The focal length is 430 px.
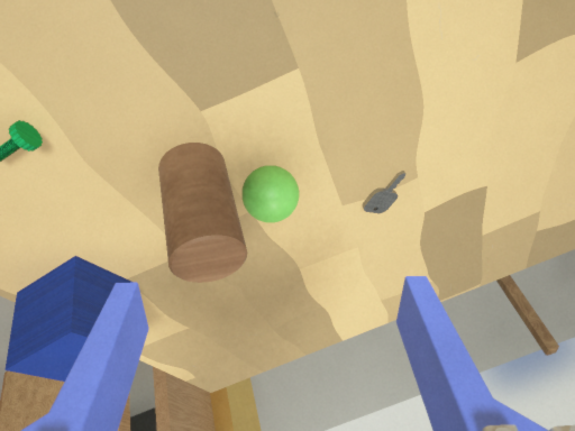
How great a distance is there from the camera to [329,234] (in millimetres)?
341

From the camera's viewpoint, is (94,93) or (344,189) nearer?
(94,93)

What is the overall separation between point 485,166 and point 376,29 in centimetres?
16.5

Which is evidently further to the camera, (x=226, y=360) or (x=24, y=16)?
(x=226, y=360)

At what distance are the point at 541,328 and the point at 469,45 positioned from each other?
1.279 m

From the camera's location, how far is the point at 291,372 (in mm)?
2749

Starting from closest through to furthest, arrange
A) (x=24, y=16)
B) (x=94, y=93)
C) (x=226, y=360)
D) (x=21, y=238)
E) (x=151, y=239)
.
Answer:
(x=24, y=16) → (x=94, y=93) → (x=21, y=238) → (x=151, y=239) → (x=226, y=360)

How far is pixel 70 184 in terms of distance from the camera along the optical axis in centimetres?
23.8

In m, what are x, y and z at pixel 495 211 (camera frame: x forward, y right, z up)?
(0.383, 0.187, 0.004)

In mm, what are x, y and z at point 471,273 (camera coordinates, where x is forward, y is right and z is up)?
(471, 203, -64)

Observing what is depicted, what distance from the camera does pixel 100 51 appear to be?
187 mm

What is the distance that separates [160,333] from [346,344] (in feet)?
7.819

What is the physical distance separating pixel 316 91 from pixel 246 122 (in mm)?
42

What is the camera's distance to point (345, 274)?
39.8cm

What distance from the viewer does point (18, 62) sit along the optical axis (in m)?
0.182

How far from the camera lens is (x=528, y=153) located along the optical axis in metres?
0.328

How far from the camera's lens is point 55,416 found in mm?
89
